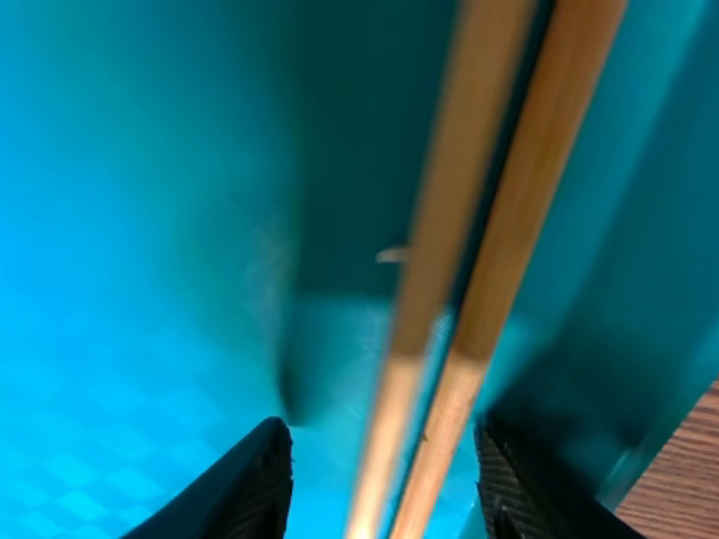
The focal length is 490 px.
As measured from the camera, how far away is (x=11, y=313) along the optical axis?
0.10 m

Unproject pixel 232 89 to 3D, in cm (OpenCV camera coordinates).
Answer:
(-1.6, -2.4, 6.4)

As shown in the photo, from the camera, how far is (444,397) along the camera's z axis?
0.08 meters

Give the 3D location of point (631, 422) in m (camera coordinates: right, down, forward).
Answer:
(0.042, 0.024, 0.073)

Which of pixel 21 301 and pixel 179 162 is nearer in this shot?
pixel 179 162

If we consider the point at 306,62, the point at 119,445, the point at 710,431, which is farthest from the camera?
the point at 119,445

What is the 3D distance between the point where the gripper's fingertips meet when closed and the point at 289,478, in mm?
21

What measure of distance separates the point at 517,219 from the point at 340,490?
0.254 feet

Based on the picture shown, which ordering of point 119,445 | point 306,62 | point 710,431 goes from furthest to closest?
point 119,445
point 710,431
point 306,62

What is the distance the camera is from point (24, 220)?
8.3 centimetres

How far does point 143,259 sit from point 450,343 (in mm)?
53

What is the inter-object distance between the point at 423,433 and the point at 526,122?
6.1cm

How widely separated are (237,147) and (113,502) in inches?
4.61

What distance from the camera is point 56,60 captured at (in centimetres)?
6.6

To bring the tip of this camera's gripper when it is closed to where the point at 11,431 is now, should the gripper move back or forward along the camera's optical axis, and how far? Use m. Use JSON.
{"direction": "forward", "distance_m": 0.030}

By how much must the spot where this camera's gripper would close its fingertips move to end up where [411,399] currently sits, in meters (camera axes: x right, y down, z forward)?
(0.005, -0.011, -0.007)

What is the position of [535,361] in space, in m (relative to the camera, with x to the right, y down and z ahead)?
(0.029, 0.015, 0.079)

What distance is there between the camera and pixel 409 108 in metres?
0.06

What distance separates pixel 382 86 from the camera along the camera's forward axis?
60 millimetres

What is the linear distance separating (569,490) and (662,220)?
0.04m

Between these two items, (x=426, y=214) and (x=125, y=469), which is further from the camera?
(x=125, y=469)

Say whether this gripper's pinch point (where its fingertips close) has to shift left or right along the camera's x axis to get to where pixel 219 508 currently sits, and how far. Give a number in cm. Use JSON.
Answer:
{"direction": "left", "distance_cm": 2.2}

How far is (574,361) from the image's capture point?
0.08 metres

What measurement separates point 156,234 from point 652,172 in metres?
0.07

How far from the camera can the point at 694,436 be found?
0.294 feet

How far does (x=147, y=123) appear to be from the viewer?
6.9 cm

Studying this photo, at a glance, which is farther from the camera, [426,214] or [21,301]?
[21,301]
